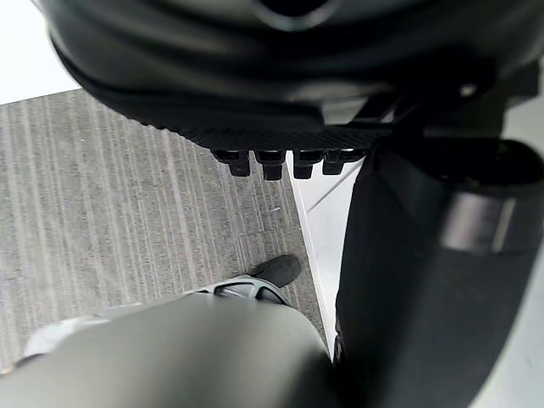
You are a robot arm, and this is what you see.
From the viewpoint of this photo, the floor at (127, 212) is 54.5 cm away.
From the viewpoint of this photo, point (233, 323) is 7.4 cm away.
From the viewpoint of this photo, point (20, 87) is 55.4 cm away.
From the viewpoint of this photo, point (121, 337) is 6.5 cm away.
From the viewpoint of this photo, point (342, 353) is 6.7 cm away.
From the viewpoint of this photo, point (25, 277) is 51.3 cm away.
